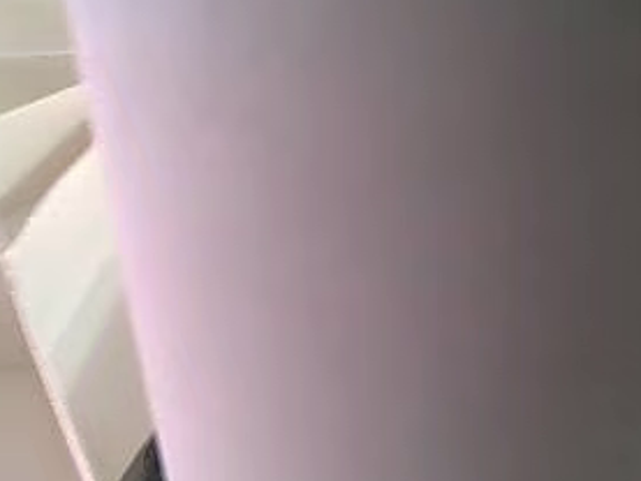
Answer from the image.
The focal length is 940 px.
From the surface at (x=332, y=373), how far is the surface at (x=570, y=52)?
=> 2.1 centimeters
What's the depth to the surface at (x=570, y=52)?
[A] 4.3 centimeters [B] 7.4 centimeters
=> A
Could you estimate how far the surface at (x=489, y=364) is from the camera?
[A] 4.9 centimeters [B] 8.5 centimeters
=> A
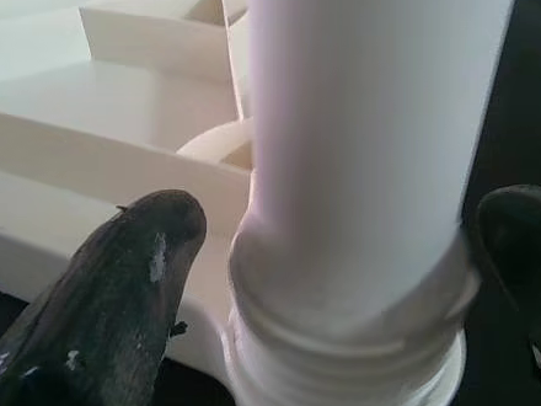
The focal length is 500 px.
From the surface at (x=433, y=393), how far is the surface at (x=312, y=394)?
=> 2.4 centimeters
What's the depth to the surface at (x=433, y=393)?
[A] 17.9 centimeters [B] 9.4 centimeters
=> B
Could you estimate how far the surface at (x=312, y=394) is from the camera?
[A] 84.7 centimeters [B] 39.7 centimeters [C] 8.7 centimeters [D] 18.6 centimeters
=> C
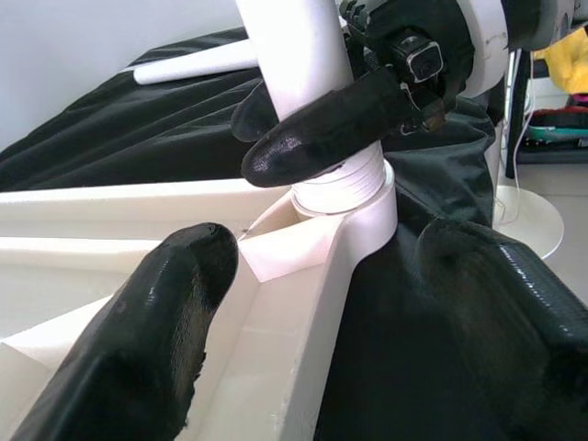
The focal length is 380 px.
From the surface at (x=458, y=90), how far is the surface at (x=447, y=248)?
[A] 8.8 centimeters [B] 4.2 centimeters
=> A
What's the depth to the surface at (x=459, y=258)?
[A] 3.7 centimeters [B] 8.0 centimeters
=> B
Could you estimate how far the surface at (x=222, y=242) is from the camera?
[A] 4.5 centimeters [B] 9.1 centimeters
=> B
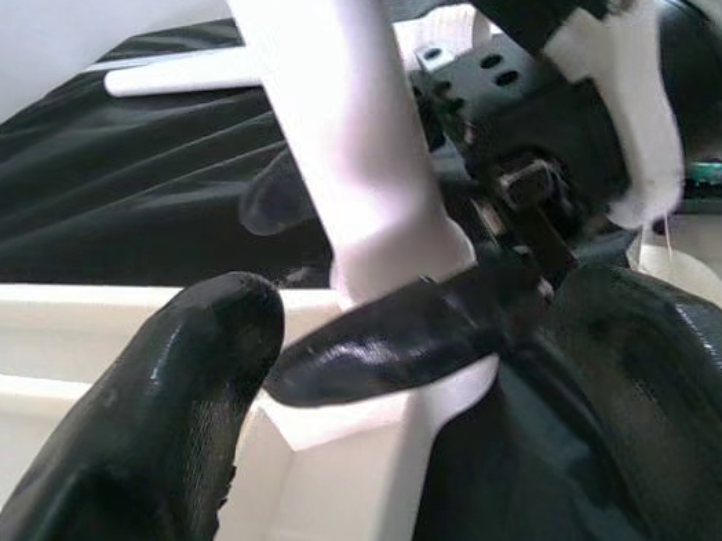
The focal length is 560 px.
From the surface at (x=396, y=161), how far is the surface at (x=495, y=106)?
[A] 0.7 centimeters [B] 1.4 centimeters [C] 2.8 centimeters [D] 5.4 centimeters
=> C
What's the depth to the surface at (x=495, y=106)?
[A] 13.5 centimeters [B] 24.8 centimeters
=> A
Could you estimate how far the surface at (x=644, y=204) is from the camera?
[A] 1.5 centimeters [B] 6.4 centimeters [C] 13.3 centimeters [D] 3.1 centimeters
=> C
